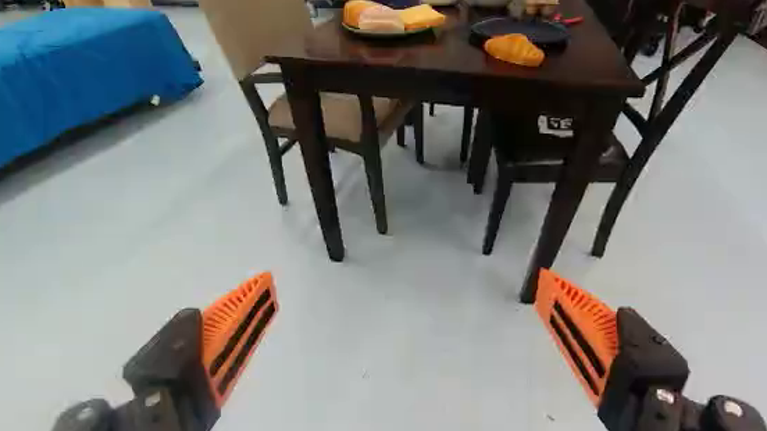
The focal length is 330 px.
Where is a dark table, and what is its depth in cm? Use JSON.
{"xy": [428, 75], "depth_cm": 65.8}
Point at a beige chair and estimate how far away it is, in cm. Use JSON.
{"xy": [257, 21], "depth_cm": 99.7}
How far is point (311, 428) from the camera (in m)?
0.766
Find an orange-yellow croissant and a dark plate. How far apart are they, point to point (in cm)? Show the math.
Orange-yellow croissant: pixel (514, 49), depth ~ 64.4 cm
Dark plate: pixel (539, 32), depth ~ 78.0 cm
Offset across the image ~ 15.0 cm
Depth offset = 78.0 - 64.4 = 13.6 cm
Total distance = sqrt(offset across the image**2 + depth offset**2) = sqrt(15.0**2 + 13.6**2) = 20.2 cm
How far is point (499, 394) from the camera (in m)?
0.818
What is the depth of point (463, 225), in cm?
125.8
